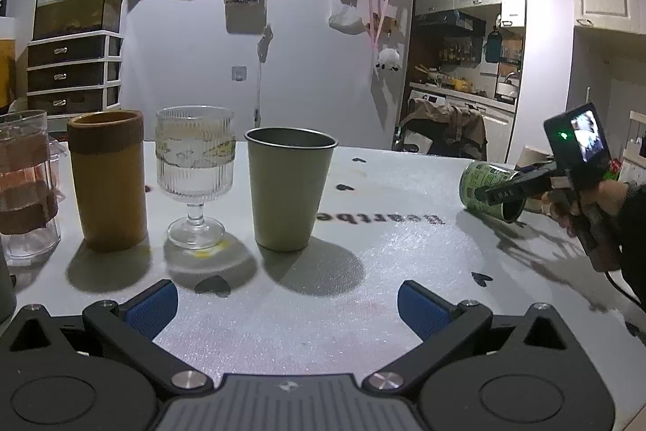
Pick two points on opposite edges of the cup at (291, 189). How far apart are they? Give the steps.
Actual span ≈ 12.2 cm
Edge pixels: (291, 128), (291, 251)
Span in the image = 251 - 128 = 123 px
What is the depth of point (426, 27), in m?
2.940
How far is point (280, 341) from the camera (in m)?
0.209
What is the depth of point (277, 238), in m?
0.308
